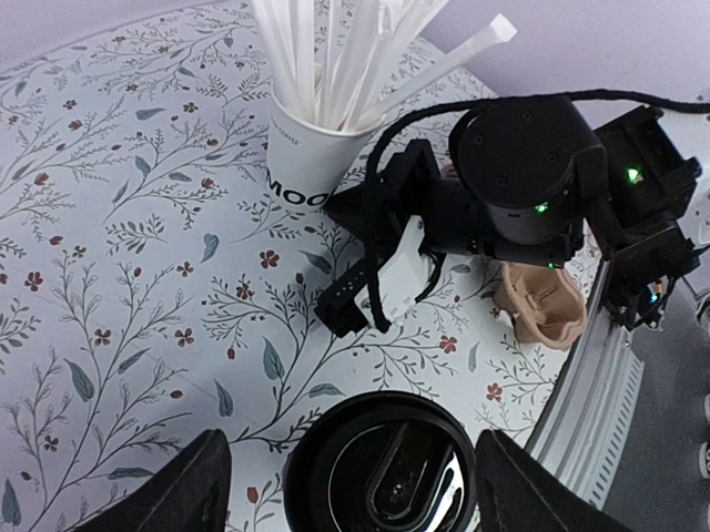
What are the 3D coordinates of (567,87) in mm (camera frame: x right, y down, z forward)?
(392, -316, 562)

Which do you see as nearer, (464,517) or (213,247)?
(464,517)

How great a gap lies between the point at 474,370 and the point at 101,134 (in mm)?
420

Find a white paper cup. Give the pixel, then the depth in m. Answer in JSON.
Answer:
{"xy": [306, 155], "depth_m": 0.267}

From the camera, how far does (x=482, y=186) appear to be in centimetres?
16.6

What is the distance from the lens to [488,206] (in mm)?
166

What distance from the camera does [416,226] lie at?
0.256 meters

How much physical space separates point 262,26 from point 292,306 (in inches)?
7.90

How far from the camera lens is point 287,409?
0.817 ft

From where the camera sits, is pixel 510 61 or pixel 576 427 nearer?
pixel 576 427

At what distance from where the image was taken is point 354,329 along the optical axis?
25.2 centimetres

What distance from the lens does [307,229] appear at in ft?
1.080

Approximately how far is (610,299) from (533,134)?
0.387 meters

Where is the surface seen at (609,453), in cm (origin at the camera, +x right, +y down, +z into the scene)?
(28.3, 21.2, 31.1)

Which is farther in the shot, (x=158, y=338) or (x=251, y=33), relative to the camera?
(x=251, y=33)

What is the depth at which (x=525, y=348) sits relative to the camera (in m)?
0.345

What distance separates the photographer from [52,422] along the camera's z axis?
184 mm

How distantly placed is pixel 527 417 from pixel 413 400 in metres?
0.216
